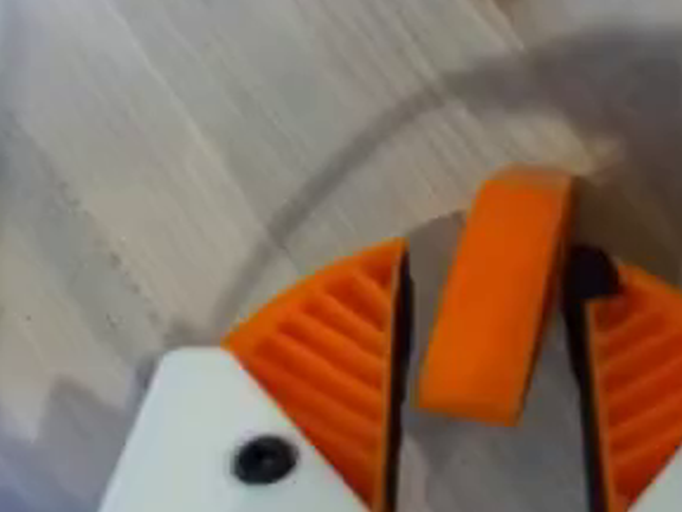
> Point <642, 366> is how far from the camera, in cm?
Approx. 16.3 centimetres.
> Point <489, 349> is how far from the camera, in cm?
Approx. 17.5 centimetres.
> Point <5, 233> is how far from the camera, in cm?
Approx. 28.9 centimetres.
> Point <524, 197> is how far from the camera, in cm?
Approx. 19.0 centimetres.
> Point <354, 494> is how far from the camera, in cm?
Approx. 13.9 centimetres.
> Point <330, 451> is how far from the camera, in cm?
Approx. 15.4 centimetres.
